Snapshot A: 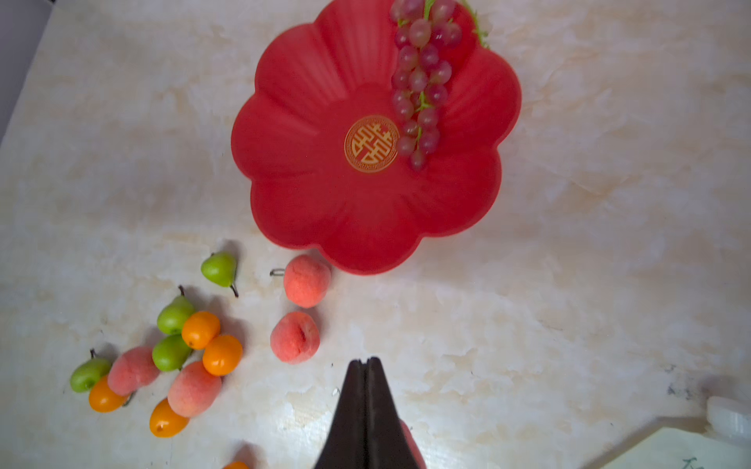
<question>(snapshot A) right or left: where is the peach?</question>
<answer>left</answer>
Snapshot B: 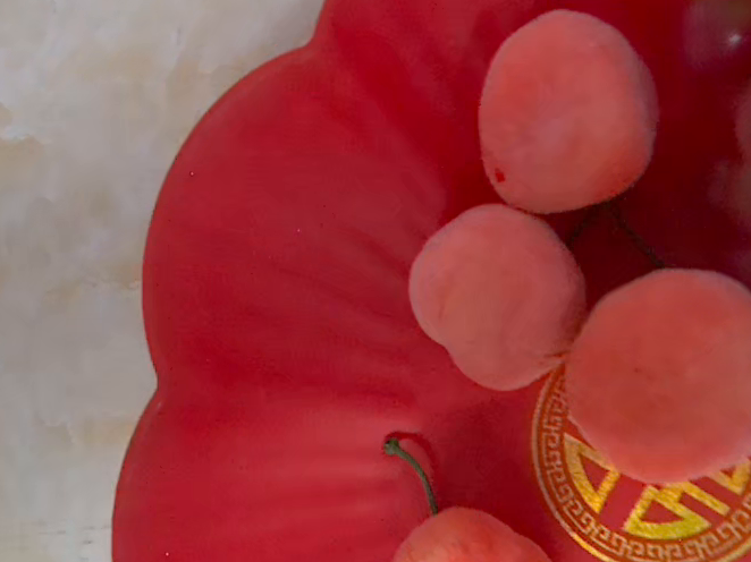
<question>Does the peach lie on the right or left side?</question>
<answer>right</answer>
